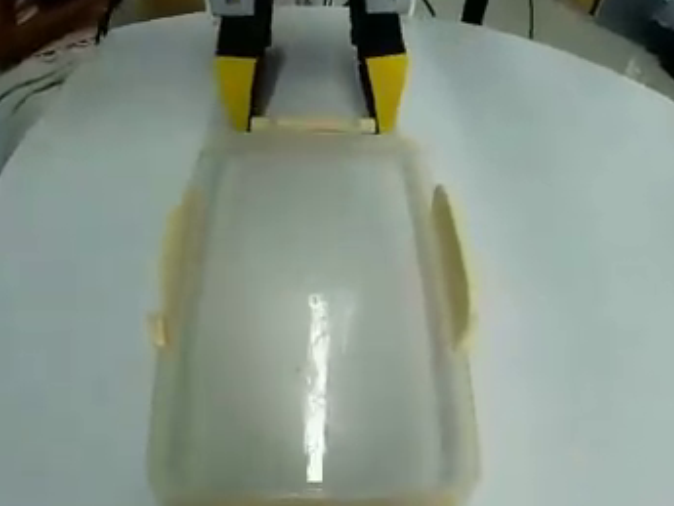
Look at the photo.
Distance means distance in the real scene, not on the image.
<question>How far apart, point to point, are the spot at (133, 170) and the spot at (557, 106)? Reply in plain English.</question>
<answer>The distance separating the spot at (133, 170) and the spot at (557, 106) is roughly 0.301 m.</answer>
<question>how far is the spot at (393, 424) from the side latches @ (458, 270) in real life
Reply in plain English.</question>
<answer>The vector from the side latches @ (458, 270) to the spot at (393, 424) has a length of 0.071 m.</answer>
